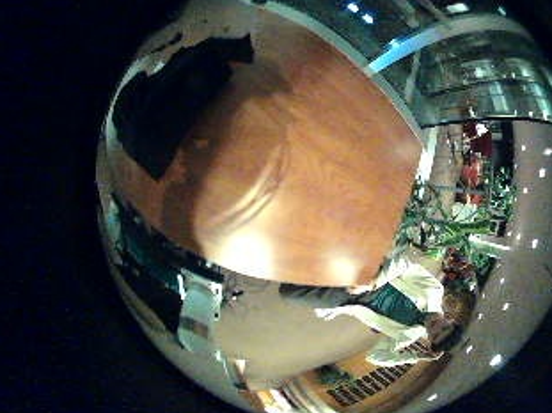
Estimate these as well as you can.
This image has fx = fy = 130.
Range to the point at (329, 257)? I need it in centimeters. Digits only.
32.8
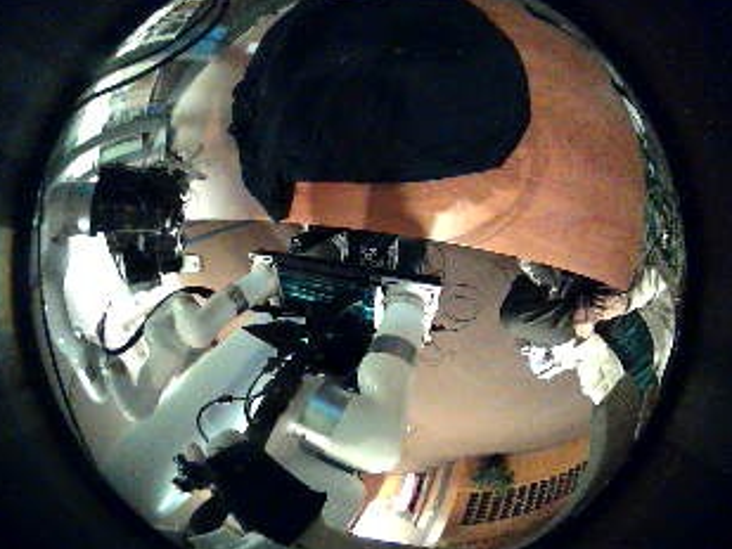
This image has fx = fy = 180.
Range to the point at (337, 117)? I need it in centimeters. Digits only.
22.1
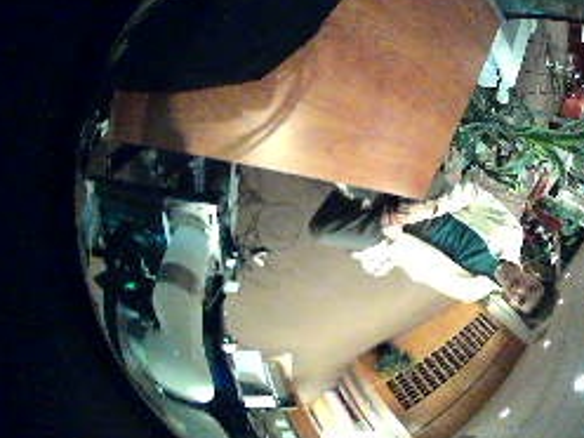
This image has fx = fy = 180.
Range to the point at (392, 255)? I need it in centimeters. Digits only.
70.8
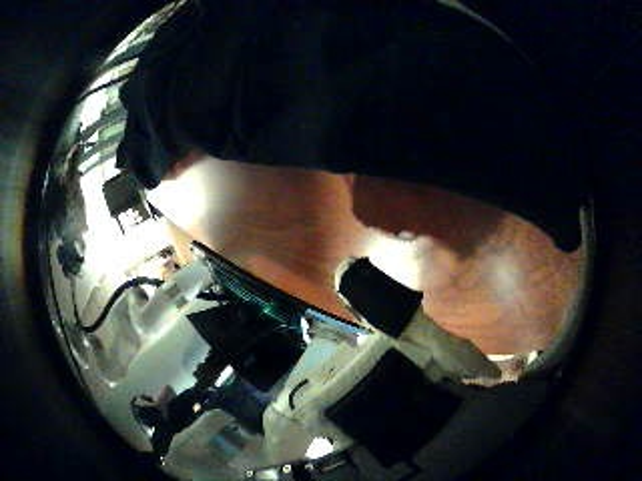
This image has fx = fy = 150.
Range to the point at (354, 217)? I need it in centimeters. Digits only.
7.2
